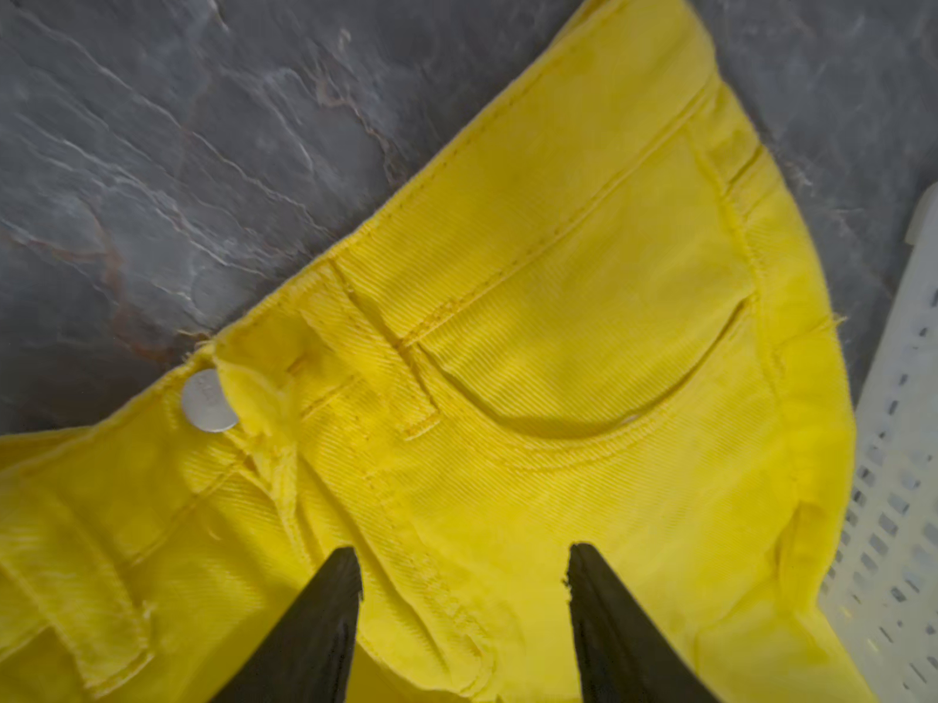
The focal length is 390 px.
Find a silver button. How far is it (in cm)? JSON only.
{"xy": [209, 401], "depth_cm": 10.8}
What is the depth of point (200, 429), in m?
0.113
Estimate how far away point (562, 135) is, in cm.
10.8
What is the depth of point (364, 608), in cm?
13.7
